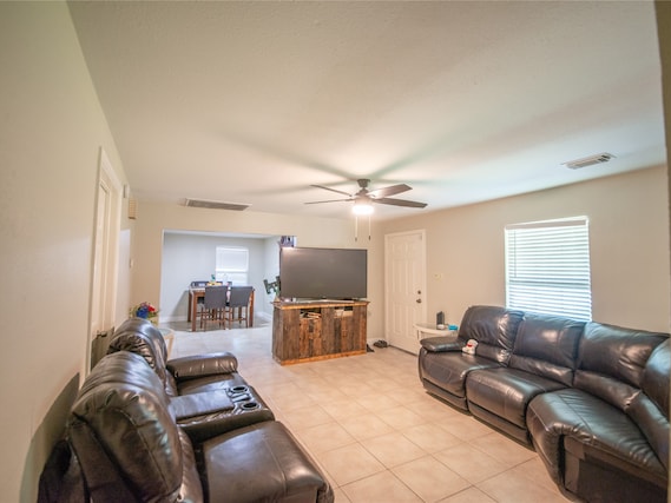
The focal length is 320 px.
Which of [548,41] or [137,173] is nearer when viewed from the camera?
[548,41]

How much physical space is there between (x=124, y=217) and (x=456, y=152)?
128 inches

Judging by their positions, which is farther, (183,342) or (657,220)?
(183,342)

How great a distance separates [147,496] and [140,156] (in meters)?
2.48

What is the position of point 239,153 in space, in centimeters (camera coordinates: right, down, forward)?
(-77, -79, 255)

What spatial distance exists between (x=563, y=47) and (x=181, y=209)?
4.67 meters

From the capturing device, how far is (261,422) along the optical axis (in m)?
1.91

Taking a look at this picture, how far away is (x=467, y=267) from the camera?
4.53 m

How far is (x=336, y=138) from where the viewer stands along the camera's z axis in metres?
2.22

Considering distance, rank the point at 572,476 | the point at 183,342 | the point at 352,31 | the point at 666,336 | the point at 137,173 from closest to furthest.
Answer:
the point at 352,31 → the point at 572,476 → the point at 666,336 → the point at 137,173 → the point at 183,342

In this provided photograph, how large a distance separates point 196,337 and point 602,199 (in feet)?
22.1

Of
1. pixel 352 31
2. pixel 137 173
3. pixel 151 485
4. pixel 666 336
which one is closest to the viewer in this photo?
pixel 151 485

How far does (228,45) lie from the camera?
1327 millimetres

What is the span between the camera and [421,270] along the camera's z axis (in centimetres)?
533

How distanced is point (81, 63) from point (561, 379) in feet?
13.0

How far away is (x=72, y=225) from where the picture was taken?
1.38 metres

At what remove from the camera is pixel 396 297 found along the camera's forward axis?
585 centimetres

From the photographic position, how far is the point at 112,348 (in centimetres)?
197

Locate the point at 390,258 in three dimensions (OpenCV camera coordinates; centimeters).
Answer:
(106, 13, 602)

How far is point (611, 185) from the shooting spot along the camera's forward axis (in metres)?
3.06

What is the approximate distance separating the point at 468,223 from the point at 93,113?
430cm

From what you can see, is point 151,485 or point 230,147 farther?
point 230,147

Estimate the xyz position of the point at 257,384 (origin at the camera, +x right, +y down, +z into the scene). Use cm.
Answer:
(-95, 163, 388)
